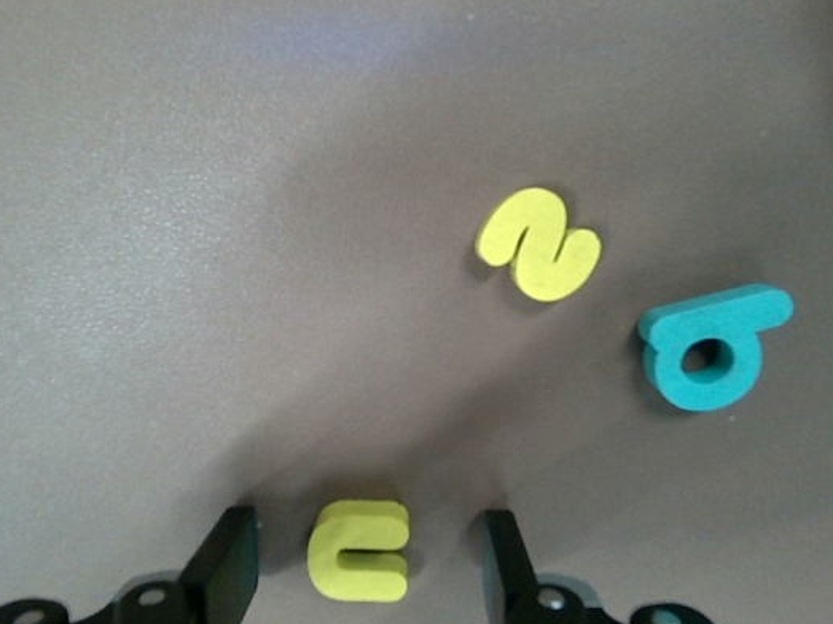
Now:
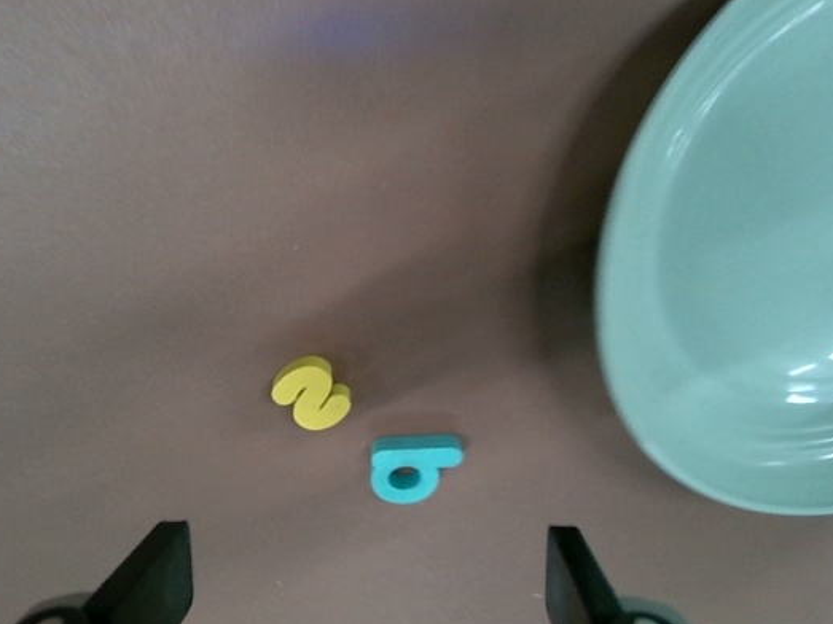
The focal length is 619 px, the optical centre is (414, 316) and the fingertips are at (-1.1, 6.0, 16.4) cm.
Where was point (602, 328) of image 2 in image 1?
out of view
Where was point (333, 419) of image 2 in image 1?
[577, 275]
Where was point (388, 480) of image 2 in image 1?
[682, 370]
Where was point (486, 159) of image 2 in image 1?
out of view
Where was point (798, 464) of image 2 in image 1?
out of view
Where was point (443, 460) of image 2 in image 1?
[763, 316]
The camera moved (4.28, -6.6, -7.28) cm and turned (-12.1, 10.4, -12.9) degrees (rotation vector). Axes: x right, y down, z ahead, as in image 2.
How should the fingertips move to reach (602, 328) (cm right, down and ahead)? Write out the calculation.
In image 1: out of view, so can't triangulate
Depth ~ 17.6 cm
Right of the camera = (x - centre x) * depth / focal length = (602 - 414) * 17.6 / 619 = 5.3 cm
Down from the camera = (y - centre y) * depth / focal length = (328 - 316) * 17.6 / 619 = 0.3 cm
From the fingertips = (right, down, depth) - fingertips = (5.3, 0.3, 17.6) - (-1.1, 6.0, 16.4) = (6.4, -5.7, 1.2) cm
If I closed now, would that point be between the fingertips? no
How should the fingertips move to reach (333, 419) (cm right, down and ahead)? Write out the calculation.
In image 1: (577, 275)
Lens distortion: small
With the camera's turn undone = (577, 275) rotated by (12.1, -10.4, 12.9) degrees = (484, 170)
Shift in y = 170 - 419 = -249 px
Pixels from centre = 170 - 316 = -146 px
Depth = (focal length * move down - pixels from centre * move ahead) / shift = (619 * (-6.6) - (-146) * (-7.28)) / (-249) = (-4085.4 - 1062.88) / (-249) = -5148.28 / (-249) = 20.7 cm
Right of the camera = (x - centre x) * depth / focal length = (333 - 414) * 20.7 / 619 = -2.7 cm
Down from the camera = (y - centre y) * depth / focal length = (419 - 316) * 20.7 / 619 = 3.4 cm
From the fingertips = (right, down, depth) - fingertips = (-2.7, 3.4, 20.7) - (-1.1, 6.0, 16.4) = (-1.6, -2.6, 4.3) cm
If I closed now, would that point be between the fingertips? no
